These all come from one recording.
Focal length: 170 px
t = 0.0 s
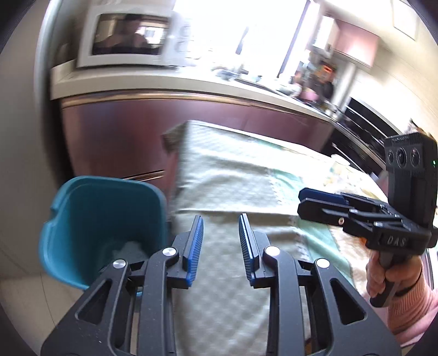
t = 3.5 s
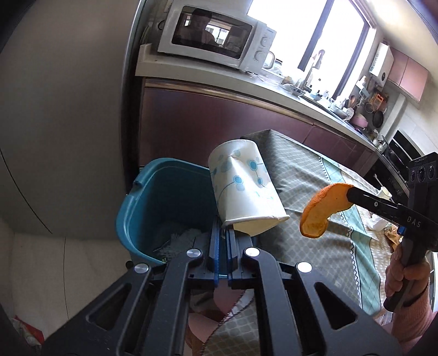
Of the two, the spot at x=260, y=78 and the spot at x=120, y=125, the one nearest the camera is the spot at x=120, y=125.
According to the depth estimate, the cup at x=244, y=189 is 123 mm from the camera.
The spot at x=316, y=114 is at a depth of 633 mm.
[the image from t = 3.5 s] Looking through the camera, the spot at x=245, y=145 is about 149 mm away.
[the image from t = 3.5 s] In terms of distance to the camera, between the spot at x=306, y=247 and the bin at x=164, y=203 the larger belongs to the bin at x=164, y=203.
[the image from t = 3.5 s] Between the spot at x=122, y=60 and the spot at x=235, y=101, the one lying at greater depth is the spot at x=235, y=101.
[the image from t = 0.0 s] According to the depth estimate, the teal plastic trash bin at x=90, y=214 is 251 mm from the camera.
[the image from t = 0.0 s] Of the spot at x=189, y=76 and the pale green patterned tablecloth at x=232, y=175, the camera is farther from the spot at x=189, y=76.
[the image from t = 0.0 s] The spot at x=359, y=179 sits 528 mm from the camera.
